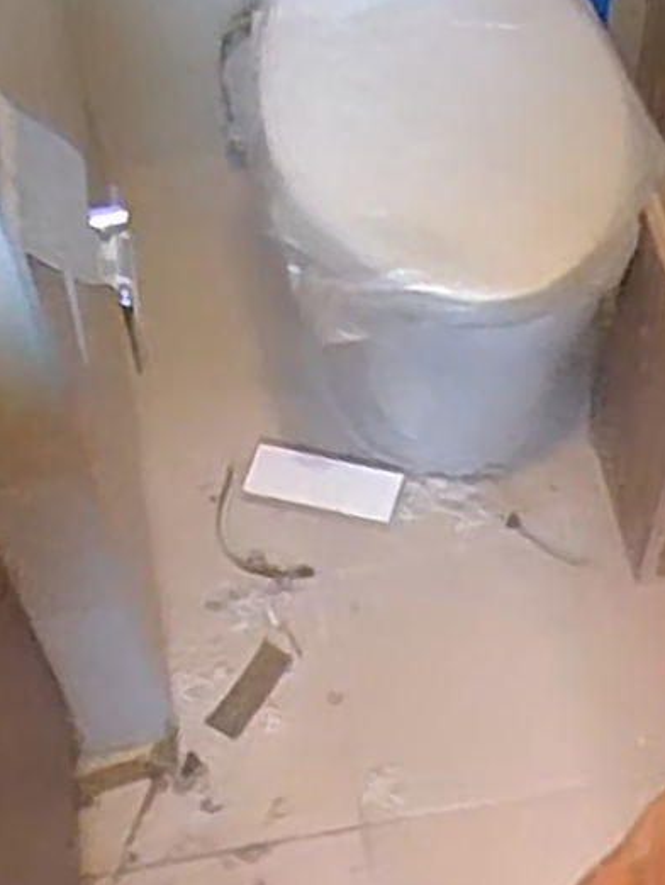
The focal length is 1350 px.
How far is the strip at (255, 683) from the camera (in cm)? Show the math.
Endpoints: (282, 646), (219, 733)
Real size ≈ 11.7 cm
Size in pixels = √((282 - 219)² + (733 - 646)²) = 107 px
Depth = focal length · real size / size in pixels = 1350 · 11.7 / 107 = 147.6 cm
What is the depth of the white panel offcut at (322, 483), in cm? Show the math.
Endpoints: (247, 467), (399, 498)
Real size ≈ 18.4 cm
Size in pixels = √((399 - 247)² + (498 - 467)²) = 155 px
Depth = focal length · real size / size in pixels = 1350 · 18.4 / 155 = 160.3 cm
